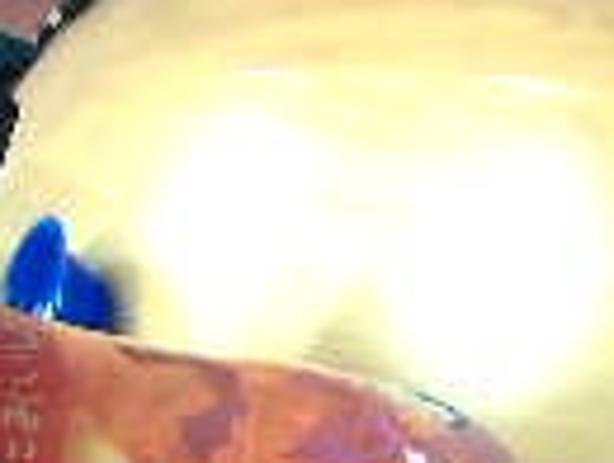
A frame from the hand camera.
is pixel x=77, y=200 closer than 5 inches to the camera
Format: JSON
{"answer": false}
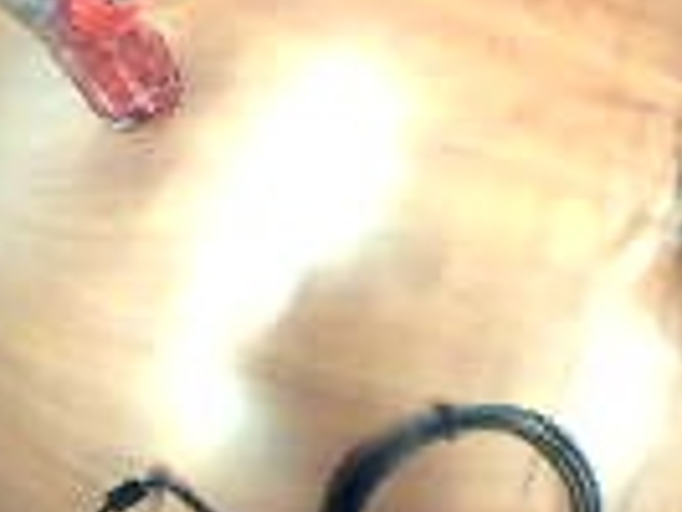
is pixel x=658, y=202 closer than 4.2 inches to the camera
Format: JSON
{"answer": false}
